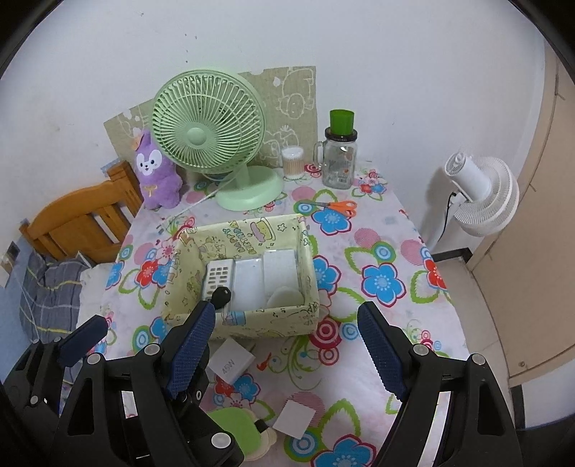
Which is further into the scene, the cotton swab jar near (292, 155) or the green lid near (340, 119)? cotton swab jar
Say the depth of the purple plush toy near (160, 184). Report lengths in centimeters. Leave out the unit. 48.7
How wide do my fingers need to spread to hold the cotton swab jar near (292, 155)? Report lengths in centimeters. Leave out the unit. 5.4
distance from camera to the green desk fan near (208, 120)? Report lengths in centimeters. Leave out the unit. 28.7
